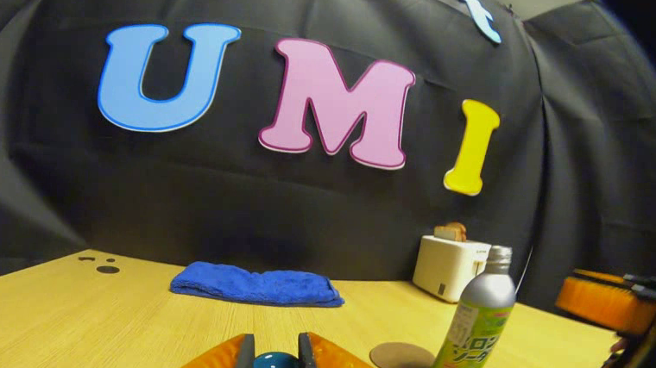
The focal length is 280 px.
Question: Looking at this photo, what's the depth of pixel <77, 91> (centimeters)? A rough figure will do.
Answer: Somewhere near 43 cm.

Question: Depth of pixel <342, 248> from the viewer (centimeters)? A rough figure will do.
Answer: Roughly 72 cm.

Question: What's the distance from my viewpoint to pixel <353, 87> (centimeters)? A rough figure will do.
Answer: 68 cm or so.

